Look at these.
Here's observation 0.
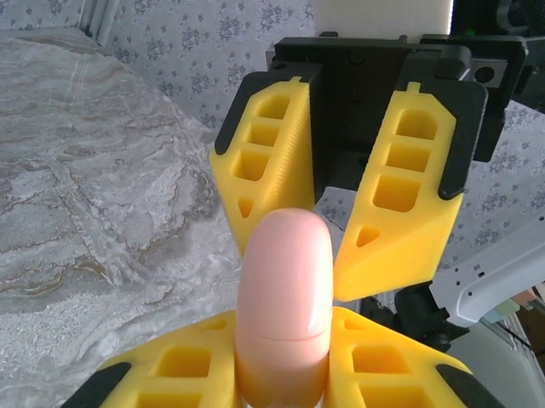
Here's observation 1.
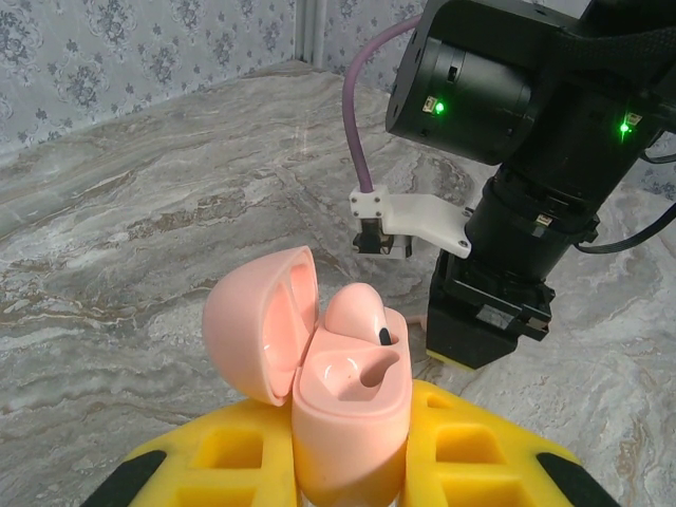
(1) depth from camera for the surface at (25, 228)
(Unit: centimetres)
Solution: 36.4 centimetres
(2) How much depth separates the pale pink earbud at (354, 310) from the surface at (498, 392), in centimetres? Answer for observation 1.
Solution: 21.1 centimetres
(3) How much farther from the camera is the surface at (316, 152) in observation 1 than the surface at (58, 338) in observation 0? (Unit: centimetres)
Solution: 22.0 centimetres
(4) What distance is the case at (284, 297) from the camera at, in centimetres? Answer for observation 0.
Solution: 6.2 centimetres
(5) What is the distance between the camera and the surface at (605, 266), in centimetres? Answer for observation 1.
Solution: 42.1 centimetres
